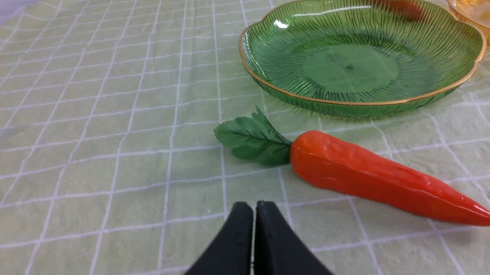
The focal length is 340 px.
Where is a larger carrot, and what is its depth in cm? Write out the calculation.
Pixel: (339, 166)
Edge pixels: (346, 194), (363, 148)
Size in the image = sqrt((363 - 346)^2 + (194 - 148)^2) = 49 px
Real size ≈ 3.7 cm
Distance from the camera = focal length * real size / size in the image = 340 * 3.7 / 49 = 25.7 cm
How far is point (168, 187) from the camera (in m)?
0.29
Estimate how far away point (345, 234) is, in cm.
24.4
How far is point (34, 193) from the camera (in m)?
0.30
